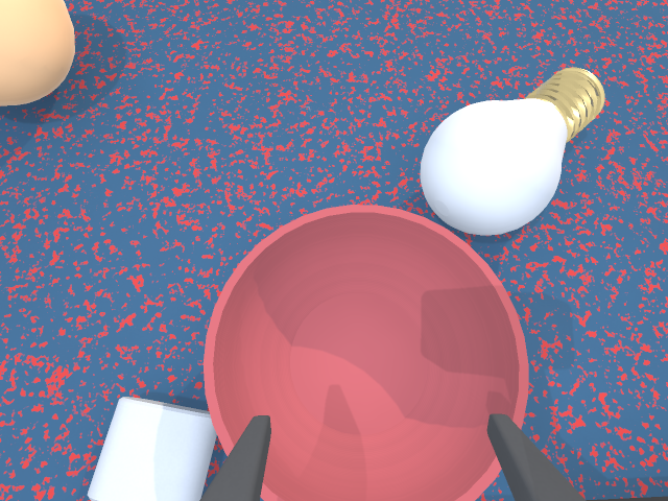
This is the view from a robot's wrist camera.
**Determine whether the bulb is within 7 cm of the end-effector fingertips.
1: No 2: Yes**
1

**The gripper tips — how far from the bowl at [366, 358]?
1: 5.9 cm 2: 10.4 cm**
1

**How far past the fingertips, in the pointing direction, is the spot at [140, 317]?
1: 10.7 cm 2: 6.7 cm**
2

